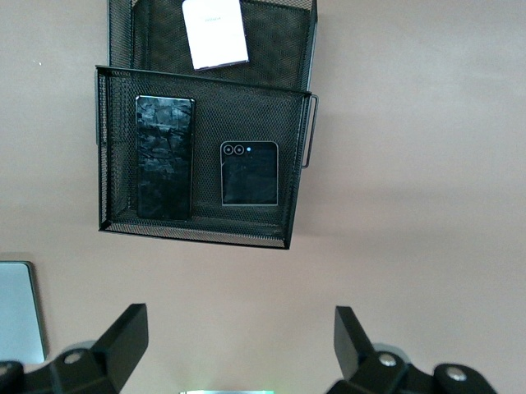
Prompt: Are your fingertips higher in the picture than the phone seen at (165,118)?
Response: No.

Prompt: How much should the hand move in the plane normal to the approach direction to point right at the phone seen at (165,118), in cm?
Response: Go 10.7 cm to the left and 13.0 cm up.

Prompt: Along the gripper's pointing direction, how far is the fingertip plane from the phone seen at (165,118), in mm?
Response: The phone seen at (165,118) is 237 mm ahead.

